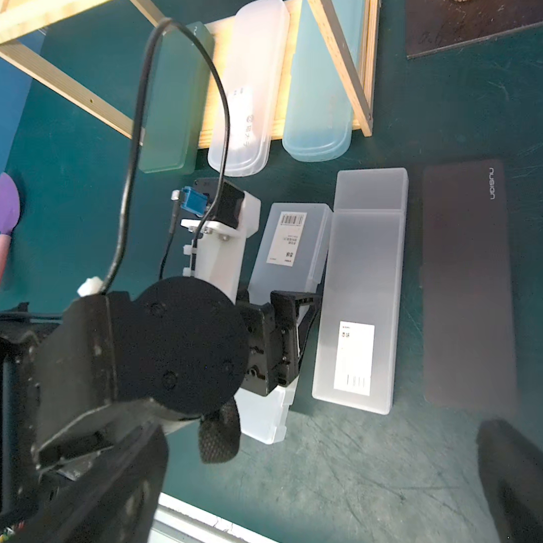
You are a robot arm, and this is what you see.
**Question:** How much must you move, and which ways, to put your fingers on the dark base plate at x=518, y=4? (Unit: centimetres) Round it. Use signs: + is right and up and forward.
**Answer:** 21, 15, 35

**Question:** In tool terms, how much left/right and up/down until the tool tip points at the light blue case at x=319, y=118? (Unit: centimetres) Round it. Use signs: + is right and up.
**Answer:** 0, 6

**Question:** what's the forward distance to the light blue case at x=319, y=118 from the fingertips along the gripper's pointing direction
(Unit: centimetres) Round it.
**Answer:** 32

